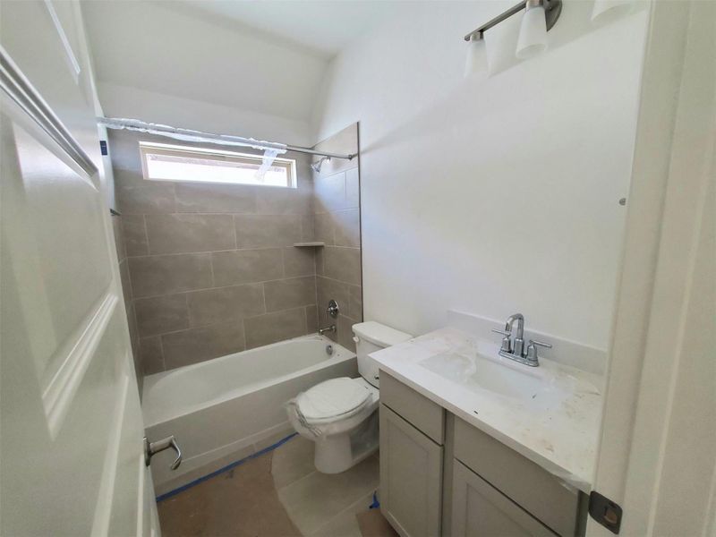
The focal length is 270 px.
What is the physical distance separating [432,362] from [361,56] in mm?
1960

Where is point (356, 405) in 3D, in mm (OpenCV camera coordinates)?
(-7, 765, 1506)

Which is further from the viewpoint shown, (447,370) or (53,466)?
(447,370)

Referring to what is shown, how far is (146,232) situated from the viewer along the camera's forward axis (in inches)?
75.4

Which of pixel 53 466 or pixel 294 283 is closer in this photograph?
pixel 53 466

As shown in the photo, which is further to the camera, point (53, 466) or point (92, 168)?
point (92, 168)

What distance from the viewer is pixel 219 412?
5.57 ft

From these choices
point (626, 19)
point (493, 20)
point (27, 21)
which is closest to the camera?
point (27, 21)

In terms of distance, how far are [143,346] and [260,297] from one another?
877 millimetres

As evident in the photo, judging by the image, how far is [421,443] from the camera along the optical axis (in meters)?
1.00

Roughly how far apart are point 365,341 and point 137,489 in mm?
1364

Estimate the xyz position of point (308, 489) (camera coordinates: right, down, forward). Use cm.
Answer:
(-28, 126, 154)

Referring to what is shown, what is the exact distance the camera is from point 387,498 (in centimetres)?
122

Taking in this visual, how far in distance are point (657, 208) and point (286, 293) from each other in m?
2.45

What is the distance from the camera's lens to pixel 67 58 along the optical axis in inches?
15.7

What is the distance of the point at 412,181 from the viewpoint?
62.2 inches

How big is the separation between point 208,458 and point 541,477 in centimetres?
182

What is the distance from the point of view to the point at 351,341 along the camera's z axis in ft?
7.55

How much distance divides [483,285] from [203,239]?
6.59 feet

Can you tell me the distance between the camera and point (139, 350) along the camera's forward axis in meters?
1.84

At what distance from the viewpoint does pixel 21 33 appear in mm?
247

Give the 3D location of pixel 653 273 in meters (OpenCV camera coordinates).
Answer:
(0.37, 0.01, 0.34)

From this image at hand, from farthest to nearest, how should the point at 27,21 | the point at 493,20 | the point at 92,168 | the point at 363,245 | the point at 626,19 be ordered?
the point at 363,245, the point at 493,20, the point at 626,19, the point at 92,168, the point at 27,21
